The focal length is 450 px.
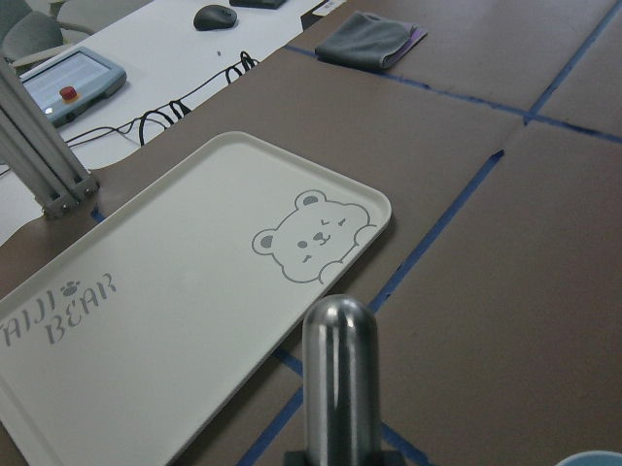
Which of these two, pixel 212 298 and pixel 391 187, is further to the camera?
pixel 391 187

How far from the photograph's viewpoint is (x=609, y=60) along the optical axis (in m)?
0.56

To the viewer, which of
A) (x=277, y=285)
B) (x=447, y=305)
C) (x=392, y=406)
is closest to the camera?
(x=392, y=406)

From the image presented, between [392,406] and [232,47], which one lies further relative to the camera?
[232,47]

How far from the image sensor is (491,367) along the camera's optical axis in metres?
0.34

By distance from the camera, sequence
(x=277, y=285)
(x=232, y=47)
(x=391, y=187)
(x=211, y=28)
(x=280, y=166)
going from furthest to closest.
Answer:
(x=211, y=28) → (x=232, y=47) → (x=280, y=166) → (x=391, y=187) → (x=277, y=285)

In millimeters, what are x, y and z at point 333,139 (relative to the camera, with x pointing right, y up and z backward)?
(27, 117, -551)

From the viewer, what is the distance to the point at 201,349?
0.39 meters

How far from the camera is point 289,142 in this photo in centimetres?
56.1

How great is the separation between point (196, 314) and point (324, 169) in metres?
0.21

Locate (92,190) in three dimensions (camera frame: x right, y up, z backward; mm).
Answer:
(-269, 55, -555)

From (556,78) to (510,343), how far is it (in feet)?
1.23

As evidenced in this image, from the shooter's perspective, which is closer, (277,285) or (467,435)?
(467,435)

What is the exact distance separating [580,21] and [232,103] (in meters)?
0.50

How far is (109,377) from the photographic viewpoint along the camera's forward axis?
389 mm

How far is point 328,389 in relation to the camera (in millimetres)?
136

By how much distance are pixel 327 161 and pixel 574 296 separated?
0.941ft

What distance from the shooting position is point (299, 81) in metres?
0.65

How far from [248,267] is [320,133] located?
0.21 meters

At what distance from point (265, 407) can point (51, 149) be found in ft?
1.22

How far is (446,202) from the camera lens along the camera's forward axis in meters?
0.45

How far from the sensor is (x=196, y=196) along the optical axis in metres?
0.52

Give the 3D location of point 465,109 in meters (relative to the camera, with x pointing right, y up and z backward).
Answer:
(0.185, 0.153, -0.546)
